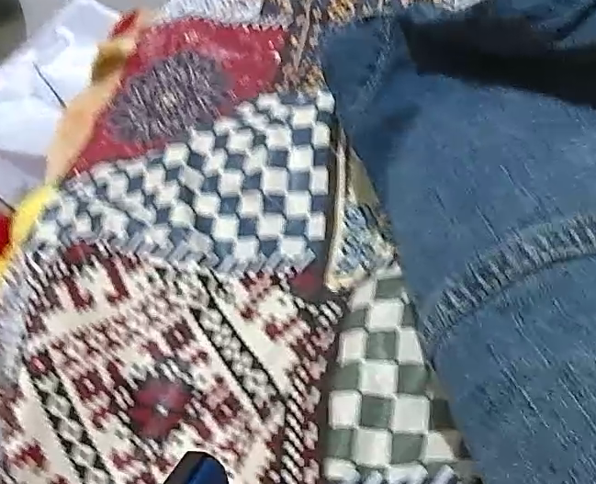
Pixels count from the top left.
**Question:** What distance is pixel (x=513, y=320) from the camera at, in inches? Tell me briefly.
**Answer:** Measured from the camera, pixel (x=513, y=320) is 6.2 in away.

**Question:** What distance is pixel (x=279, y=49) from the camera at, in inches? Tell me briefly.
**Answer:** Measured from the camera, pixel (x=279, y=49) is 20.2 in away.

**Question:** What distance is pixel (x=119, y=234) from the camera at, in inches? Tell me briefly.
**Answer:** Measured from the camera, pixel (x=119, y=234) is 13.3 in away.

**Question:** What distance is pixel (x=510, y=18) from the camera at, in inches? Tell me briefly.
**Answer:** Measured from the camera, pixel (x=510, y=18) is 7.7 in away.

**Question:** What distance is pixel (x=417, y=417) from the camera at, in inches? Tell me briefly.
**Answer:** Measured from the camera, pixel (x=417, y=417) is 8.7 in away.

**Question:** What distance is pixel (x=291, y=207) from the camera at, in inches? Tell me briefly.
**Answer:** Measured from the camera, pixel (x=291, y=207) is 13.4 in away.

